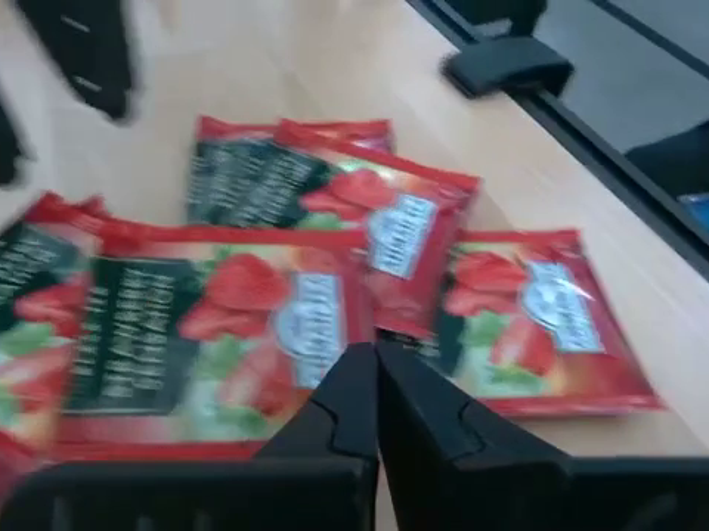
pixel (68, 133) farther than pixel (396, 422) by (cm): 10.4
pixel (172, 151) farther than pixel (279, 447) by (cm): 12.4
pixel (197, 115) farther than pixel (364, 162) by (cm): 2.9
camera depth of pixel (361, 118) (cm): 20.1
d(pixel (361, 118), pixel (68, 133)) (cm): 12.0
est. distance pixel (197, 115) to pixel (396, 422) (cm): 16.3
